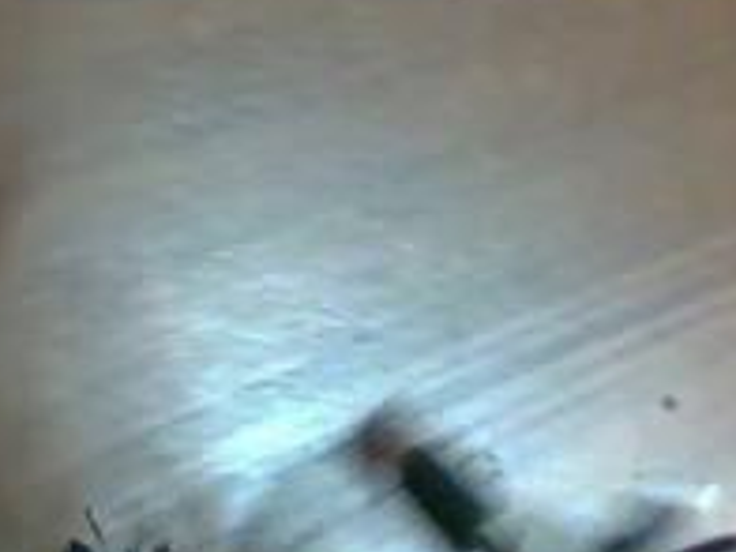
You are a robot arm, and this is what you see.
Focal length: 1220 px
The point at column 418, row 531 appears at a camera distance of 0.350 metres.
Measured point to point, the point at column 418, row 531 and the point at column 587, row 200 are 0.107 metres apart.
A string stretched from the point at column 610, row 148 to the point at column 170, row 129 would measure 0.156 metres.
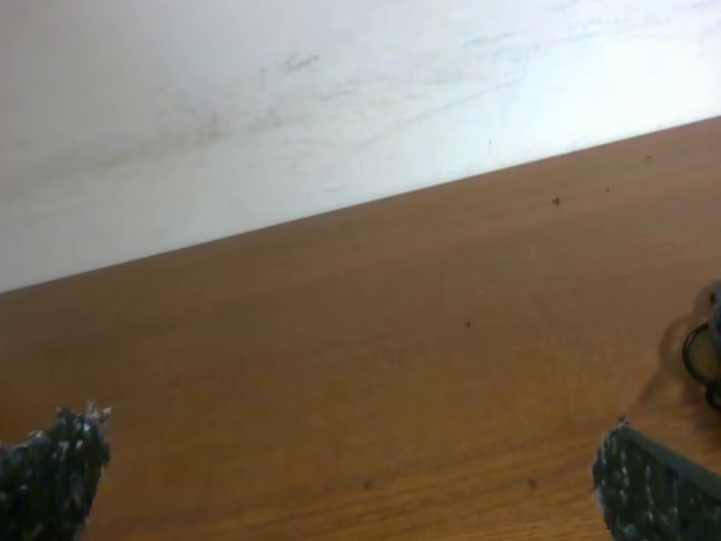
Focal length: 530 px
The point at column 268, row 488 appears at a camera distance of 0.308 metres.
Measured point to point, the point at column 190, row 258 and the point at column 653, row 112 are 0.557 metres apart.
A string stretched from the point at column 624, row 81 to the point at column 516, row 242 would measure 0.255 metres.
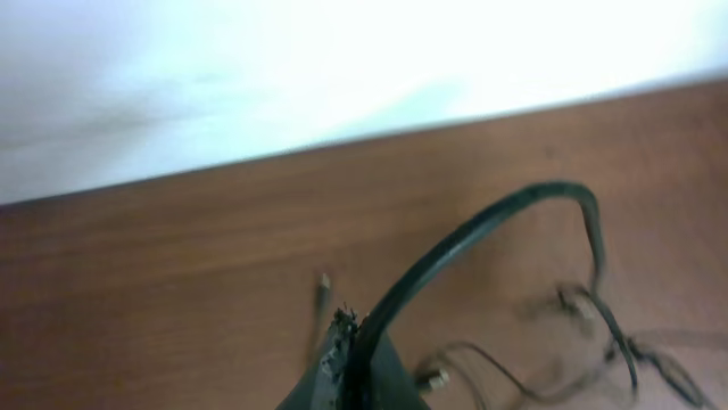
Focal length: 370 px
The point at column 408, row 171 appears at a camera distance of 0.523 metres.
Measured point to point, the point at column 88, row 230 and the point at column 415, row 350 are 0.478 metres apart.
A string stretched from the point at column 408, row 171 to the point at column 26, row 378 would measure 0.549 metres.
